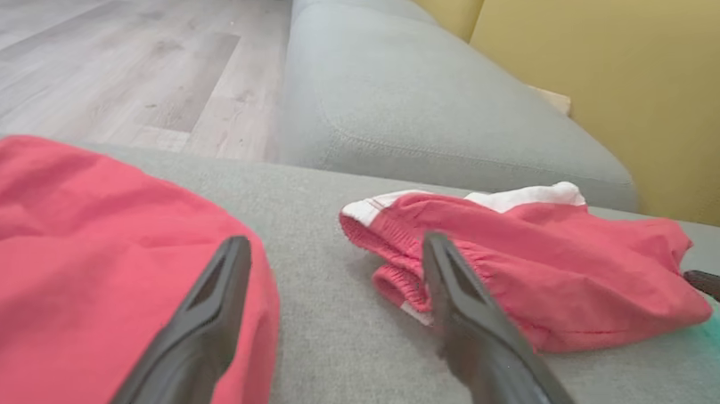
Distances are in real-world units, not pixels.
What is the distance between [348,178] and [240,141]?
0.87 meters

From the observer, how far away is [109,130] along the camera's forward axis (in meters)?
1.10

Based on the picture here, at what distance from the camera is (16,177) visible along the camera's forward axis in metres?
0.20

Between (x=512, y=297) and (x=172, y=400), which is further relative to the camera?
(x=512, y=297)

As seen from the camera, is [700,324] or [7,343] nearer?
[7,343]

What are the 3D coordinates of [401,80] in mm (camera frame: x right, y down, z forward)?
(71, -211, 766)

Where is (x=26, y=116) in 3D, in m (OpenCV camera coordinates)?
(-0.866, -0.225, 1.066)

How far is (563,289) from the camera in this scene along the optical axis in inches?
9.55

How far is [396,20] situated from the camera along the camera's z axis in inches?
51.21

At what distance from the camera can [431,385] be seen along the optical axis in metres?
0.22

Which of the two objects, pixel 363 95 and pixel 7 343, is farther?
pixel 363 95

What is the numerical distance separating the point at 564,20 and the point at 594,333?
1.03m

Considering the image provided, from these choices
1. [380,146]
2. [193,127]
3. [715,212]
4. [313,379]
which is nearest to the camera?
[313,379]

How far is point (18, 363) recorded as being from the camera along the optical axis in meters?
0.12

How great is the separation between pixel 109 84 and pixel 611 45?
138.4cm

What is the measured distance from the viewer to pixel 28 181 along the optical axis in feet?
0.68

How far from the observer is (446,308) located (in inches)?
3.28

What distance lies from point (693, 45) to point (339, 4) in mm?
983

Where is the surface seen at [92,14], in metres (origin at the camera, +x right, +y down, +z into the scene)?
(-1.255, -0.883, 1.957)

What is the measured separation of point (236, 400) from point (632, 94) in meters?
0.92

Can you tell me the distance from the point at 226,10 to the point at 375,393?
286.4 centimetres

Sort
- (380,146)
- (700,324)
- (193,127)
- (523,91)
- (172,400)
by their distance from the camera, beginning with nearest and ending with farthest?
(172,400)
(700,324)
(380,146)
(523,91)
(193,127)

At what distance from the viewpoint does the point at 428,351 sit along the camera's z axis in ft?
0.78
